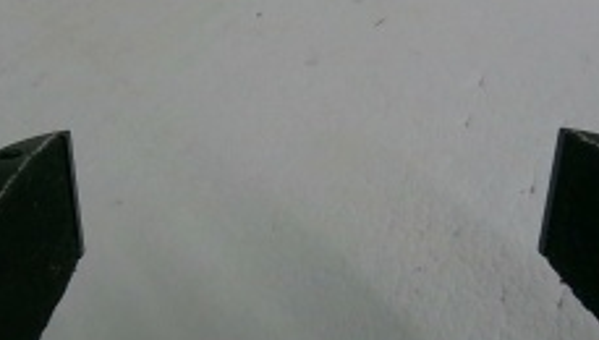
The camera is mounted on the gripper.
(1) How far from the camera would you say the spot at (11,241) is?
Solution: 7.5 cm.
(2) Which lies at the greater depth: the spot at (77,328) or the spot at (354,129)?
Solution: The spot at (354,129).
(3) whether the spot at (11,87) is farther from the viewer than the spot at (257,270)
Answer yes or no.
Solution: Yes.
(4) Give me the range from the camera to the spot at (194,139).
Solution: 17.1 cm.
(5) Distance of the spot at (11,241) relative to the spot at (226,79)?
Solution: 12.0 cm.
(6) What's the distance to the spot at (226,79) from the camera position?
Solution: 18.7 cm.
